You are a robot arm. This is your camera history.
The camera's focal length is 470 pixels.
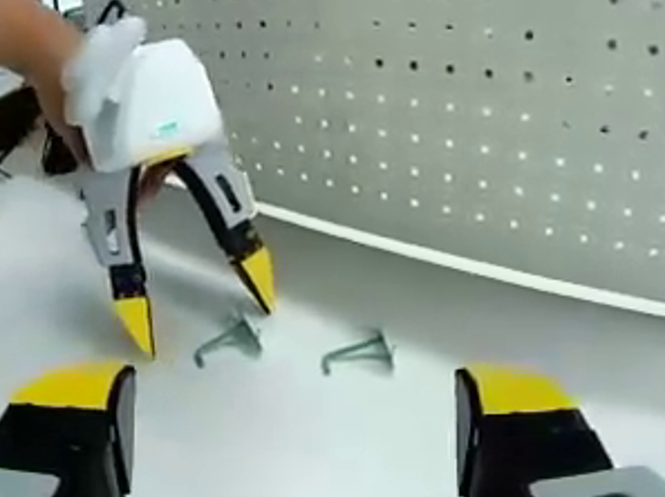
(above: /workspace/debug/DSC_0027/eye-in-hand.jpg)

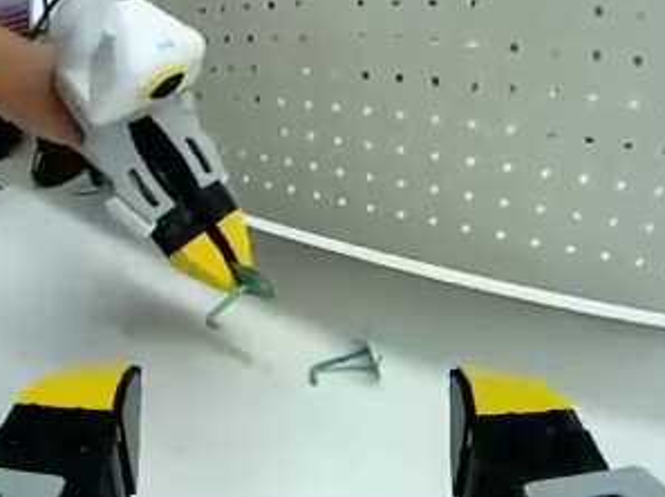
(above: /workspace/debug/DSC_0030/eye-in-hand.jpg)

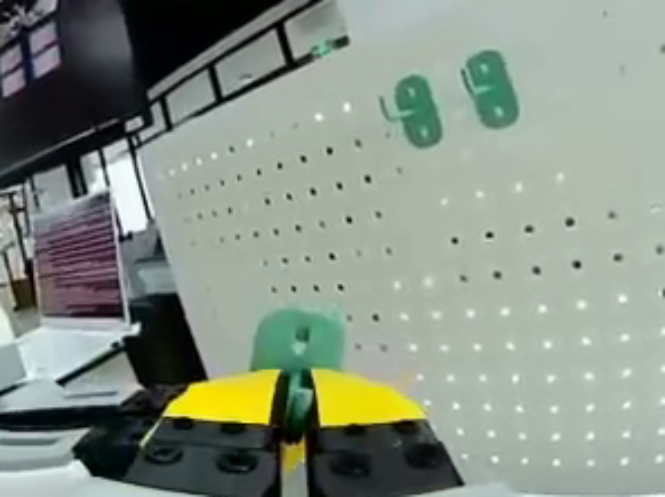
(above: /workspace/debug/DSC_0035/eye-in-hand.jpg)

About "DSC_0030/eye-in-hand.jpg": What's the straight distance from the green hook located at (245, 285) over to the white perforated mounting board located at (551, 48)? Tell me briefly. Best guess: 23.1 cm.
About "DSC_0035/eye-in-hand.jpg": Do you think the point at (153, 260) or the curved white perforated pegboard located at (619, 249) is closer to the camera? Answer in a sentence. Pretty sure it's the curved white perforated pegboard located at (619, 249).
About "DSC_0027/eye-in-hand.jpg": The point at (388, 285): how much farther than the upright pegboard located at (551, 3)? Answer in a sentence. The point at (388, 285) is 12.9 cm farther back.
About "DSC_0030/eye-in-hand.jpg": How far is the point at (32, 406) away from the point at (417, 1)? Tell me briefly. ~28.6 cm
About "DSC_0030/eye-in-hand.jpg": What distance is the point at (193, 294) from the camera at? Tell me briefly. Depth: 36.7 cm.
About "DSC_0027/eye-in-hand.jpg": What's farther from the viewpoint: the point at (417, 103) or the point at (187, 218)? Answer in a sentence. The point at (187, 218) is deeper.
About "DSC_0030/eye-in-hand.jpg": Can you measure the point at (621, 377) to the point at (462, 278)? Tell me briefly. About 14.6 cm.
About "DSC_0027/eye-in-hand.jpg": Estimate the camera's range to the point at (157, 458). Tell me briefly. Roughly 23.4 cm from the viewpoint.
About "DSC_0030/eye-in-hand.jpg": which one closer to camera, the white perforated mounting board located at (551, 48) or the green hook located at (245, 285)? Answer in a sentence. The white perforated mounting board is in front.
